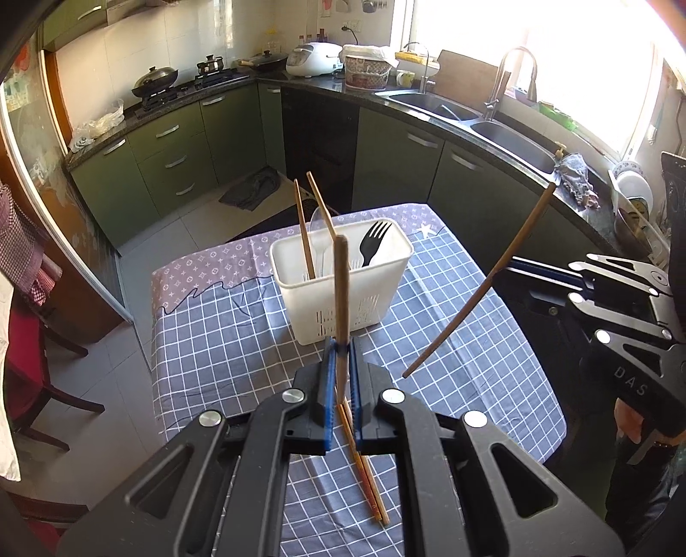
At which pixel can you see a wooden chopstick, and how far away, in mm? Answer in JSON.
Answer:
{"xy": [341, 291], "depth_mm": 109}

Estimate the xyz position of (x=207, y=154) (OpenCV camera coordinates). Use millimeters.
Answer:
(-862, -814, 1410)

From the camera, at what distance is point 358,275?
258 mm

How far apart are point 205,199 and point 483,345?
186.5 centimetres

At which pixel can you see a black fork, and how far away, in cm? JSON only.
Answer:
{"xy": [372, 244], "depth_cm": 32.0}

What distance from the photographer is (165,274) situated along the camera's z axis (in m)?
0.431

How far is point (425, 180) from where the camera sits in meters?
0.913

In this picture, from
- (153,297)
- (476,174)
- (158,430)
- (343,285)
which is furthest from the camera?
(476,174)

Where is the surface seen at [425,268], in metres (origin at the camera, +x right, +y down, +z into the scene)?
(0.154, -0.021, 0.461)

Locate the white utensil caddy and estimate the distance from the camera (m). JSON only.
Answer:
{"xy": [377, 296], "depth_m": 0.311}

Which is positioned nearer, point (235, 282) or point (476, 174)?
point (235, 282)

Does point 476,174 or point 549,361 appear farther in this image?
point 549,361

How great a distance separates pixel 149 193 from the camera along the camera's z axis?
1.269 metres

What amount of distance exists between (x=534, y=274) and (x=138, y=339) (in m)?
1.511

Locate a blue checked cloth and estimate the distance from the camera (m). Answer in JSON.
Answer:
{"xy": [223, 334], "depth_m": 0.370}

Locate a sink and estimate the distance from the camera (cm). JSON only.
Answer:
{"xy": [510, 137], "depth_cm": 84.3}

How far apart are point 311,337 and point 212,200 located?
1.728 meters

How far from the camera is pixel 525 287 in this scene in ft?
0.373

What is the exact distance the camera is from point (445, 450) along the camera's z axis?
0.064 m

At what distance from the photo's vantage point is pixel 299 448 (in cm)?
6.7

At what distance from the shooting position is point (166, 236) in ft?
4.830

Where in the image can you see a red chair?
(26, 364)

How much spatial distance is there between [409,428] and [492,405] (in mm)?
356
